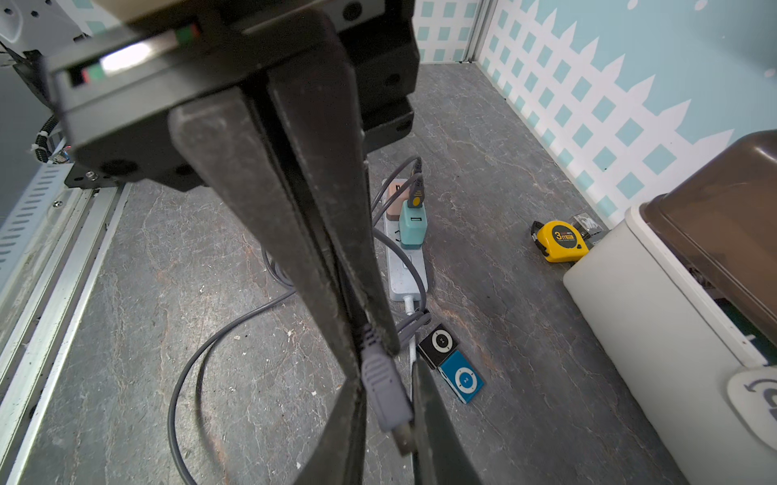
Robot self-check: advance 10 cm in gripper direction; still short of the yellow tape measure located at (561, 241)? Yes
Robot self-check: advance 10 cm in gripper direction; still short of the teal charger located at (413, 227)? Yes
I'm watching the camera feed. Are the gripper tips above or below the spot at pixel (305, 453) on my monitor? In the picture, the gripper tips are above the spot at pixel (305, 453).
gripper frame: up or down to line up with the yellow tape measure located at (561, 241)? It's down.
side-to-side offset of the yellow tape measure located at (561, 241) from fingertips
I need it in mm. Approximately 243 mm to the right.
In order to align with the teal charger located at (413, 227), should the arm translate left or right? Going by the photo, right.
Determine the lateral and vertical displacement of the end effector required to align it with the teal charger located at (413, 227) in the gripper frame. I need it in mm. It's 33 mm to the right and 43 mm down in the gripper's frame.
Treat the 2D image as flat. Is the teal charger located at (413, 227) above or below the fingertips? The teal charger located at (413, 227) appears above the fingertips in the 2D image.
